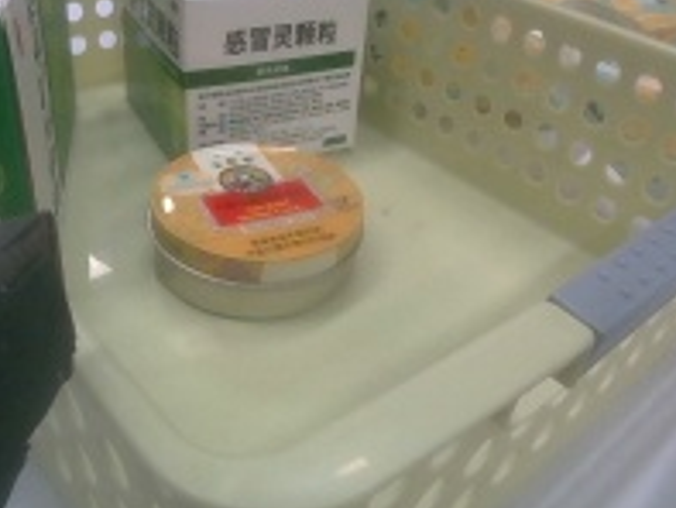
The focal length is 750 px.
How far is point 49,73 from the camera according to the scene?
24.3 centimetres

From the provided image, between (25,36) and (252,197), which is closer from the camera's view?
(25,36)

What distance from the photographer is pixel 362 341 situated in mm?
232

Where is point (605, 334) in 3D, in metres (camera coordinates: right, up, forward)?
(0.042, -0.012, 0.118)

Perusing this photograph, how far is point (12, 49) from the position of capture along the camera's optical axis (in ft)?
0.604

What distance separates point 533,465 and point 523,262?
97 mm

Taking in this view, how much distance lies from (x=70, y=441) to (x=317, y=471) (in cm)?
7.5

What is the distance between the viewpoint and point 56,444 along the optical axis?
0.520 feet

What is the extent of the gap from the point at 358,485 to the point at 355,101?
235 mm

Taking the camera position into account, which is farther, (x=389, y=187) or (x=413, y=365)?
(x=389, y=187)

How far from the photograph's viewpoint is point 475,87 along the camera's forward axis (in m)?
0.290

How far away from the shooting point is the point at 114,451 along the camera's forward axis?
0.123 m

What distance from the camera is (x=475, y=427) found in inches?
3.99

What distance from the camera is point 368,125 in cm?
34.0

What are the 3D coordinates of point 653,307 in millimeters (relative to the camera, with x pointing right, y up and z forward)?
(55, -9, 130)

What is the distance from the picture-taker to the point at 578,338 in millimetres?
116

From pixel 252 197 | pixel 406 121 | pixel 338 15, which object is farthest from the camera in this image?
pixel 406 121

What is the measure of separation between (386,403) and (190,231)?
0.140 meters

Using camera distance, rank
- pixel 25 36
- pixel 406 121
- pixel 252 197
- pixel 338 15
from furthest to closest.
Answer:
pixel 406 121
pixel 338 15
pixel 252 197
pixel 25 36

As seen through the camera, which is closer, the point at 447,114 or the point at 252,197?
the point at 252,197

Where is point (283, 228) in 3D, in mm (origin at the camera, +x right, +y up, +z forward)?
(-17, 8, 233)

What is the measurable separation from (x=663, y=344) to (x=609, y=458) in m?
0.043

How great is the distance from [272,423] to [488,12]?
170 mm
